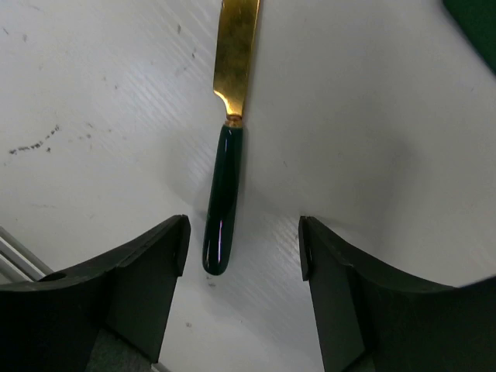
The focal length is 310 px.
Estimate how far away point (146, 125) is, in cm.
14.8
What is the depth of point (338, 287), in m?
0.089
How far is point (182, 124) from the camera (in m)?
0.145
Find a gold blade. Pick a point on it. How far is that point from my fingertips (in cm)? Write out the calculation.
Where the fingertips would meet: at (242, 222), depth: about 14.9 cm
Gold blade: at (238, 13), depth: about 12.1 cm
Forward = object depth - fingertip depth = 12.1 - 14.9 = -2.8 cm
Right of the fingertips: about -0.1 cm
Down from the fingertips: about -8.7 cm
Distance = sqrt(forward^2 + right^2 + down^2) = sqrt((-2.8)^2 + (-0.1)^2 + (-8.7)^2) = 9.1 cm
